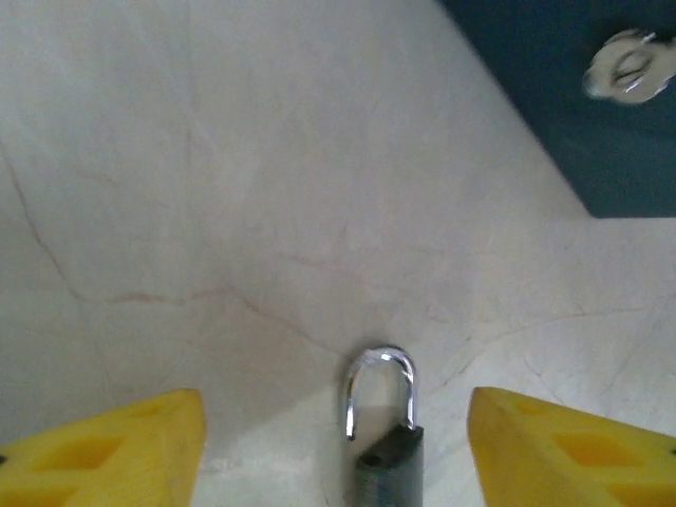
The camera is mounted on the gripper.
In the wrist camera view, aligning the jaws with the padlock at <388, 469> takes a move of 1.6 centimeters to the right and 3.9 centimeters down.
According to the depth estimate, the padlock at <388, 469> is 12.3 centimeters from the camera.
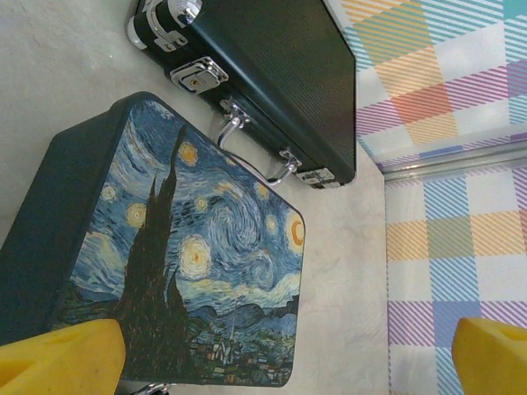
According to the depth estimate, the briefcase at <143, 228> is 16.0 centimeters from the camera.
